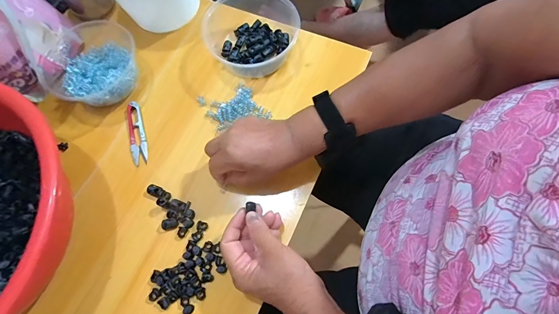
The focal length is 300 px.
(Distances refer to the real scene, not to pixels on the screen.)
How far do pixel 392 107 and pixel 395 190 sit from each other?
0.318 ft

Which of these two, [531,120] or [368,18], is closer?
[531,120]

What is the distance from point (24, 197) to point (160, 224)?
17.7cm

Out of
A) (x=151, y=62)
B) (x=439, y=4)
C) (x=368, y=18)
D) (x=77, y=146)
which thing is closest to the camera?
(x=77, y=146)

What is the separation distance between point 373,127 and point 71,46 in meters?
0.492

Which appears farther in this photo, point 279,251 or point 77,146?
point 77,146

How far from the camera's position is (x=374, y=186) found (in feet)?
1.979

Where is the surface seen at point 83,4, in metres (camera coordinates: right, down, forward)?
(-0.332, -0.259, 0.510)

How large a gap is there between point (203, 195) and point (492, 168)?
331mm

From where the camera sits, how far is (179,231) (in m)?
0.397

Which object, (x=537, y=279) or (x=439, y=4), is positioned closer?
(x=537, y=279)

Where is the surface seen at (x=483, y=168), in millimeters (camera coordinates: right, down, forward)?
(144, 8, 213)

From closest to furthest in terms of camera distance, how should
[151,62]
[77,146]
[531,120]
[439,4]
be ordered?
[531,120] < [77,146] < [151,62] < [439,4]

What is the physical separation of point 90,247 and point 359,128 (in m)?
0.380

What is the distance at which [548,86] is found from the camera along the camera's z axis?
0.214 meters

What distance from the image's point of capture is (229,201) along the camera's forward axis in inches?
16.35

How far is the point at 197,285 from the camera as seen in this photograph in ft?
1.219

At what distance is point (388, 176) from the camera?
1.947 feet

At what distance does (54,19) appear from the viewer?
1.553ft

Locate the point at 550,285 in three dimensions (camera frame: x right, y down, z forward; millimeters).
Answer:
(151, 72, 168)

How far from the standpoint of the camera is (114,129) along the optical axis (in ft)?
1.511

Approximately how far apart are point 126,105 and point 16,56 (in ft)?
0.455

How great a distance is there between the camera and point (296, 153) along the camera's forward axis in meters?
0.349
